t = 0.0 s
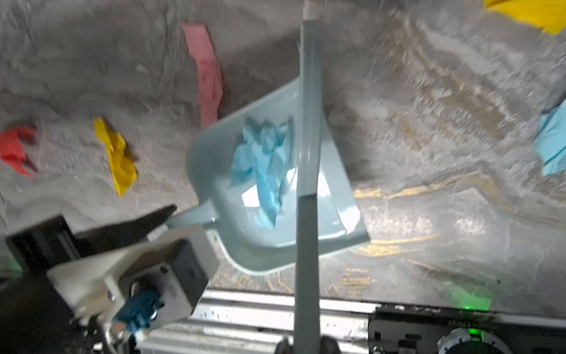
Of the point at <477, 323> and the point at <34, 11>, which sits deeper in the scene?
The point at <34, 11>.
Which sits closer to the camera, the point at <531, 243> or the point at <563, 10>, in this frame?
The point at <563, 10>.
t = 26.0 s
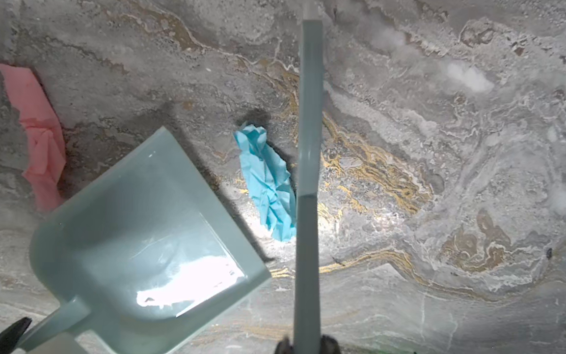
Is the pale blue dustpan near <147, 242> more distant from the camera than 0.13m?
Yes.
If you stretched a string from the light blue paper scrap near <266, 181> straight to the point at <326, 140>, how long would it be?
Around 0.051m.
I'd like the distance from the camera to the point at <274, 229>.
Around 0.256m.
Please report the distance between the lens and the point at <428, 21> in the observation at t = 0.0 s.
Around 0.264m.
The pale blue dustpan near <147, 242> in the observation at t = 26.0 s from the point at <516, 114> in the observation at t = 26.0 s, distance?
Around 0.281m.
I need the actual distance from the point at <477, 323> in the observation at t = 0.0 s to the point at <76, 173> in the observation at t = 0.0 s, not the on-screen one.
Around 0.480m.
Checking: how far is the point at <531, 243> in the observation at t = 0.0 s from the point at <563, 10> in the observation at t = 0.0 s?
Around 0.176m.
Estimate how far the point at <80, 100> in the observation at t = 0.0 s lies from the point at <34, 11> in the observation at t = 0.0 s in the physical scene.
Around 0.104m.
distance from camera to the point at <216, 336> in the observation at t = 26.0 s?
Around 0.293m.
